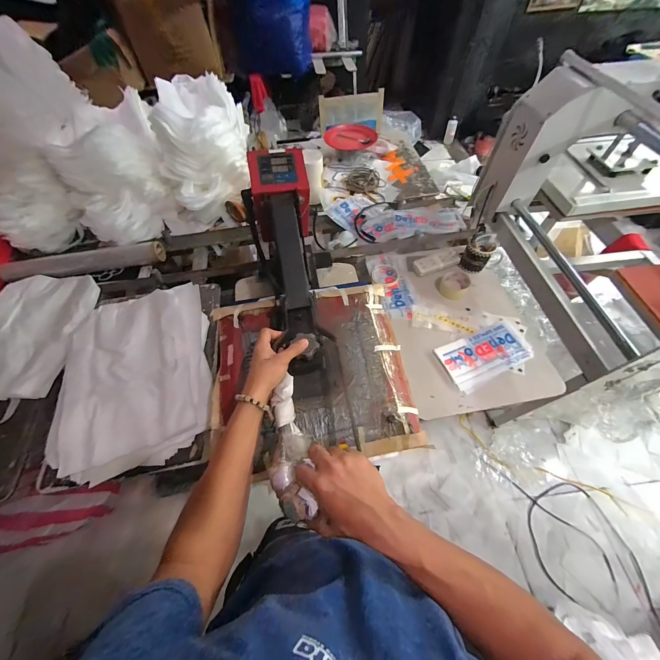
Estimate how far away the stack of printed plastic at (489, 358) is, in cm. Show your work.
Opposite edges: (446, 373), (523, 332)
Real span ≈ 23.8 cm
Span in pixels = sqrt((523 - 446)^2 + (373 - 332)^2) = 87 px
Focal length ≈ 280 px
Depth = focal length * real span / span in pixels = 280 * 23.8 / 87 = 76.6 cm
